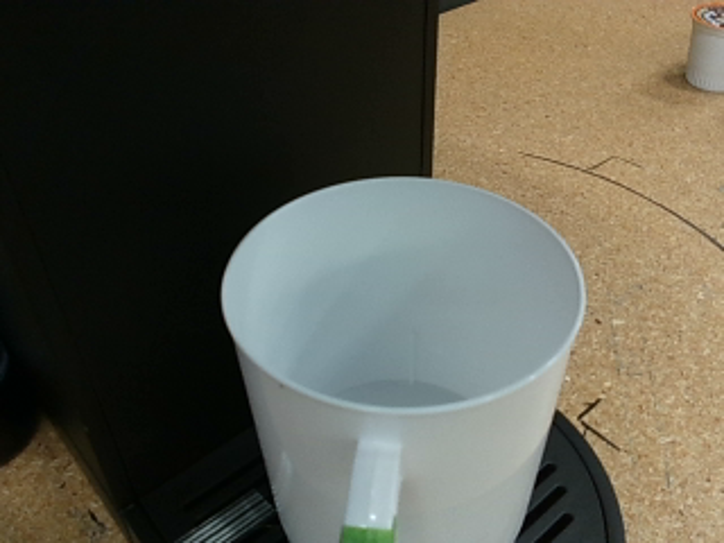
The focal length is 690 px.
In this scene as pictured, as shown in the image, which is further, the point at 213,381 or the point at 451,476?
the point at 213,381

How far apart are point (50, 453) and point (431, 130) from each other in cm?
17.3

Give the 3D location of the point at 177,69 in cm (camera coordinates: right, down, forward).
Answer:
(-4.0, -4.1, 14.3)

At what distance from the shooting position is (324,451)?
0.128m

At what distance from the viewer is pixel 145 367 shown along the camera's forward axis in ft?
0.576

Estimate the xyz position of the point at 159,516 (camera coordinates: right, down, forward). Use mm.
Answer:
(-59, 68, 193)

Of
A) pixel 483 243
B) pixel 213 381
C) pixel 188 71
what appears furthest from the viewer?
pixel 213 381

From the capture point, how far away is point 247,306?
0.513 feet

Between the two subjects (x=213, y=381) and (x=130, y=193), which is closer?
(x=130, y=193)

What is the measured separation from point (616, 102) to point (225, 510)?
14.24 inches

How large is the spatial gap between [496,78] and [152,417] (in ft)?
1.202

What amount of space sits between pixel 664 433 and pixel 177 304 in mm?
176

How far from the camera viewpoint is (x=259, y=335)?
0.165m

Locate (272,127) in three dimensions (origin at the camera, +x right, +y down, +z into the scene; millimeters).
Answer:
(-24, -34, 165)

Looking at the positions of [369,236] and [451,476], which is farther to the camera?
[369,236]

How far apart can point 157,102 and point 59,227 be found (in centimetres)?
3.2

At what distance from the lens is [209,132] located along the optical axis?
153 millimetres

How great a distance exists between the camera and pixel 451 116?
17.15 inches

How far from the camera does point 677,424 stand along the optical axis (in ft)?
0.822

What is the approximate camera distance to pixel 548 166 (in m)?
0.387

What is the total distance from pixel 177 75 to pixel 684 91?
15.80 inches

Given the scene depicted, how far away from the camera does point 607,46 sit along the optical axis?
1.690 feet

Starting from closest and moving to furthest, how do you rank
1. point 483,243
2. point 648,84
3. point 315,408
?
point 315,408 < point 483,243 < point 648,84
